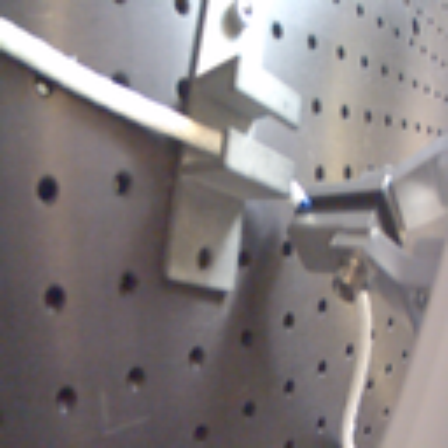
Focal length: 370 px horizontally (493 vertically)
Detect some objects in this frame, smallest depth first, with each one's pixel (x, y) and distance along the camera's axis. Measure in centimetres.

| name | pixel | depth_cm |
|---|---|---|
| white cable | [75, 78] | 9.9 |
| gray metal bracket | [229, 89] | 11.0 |

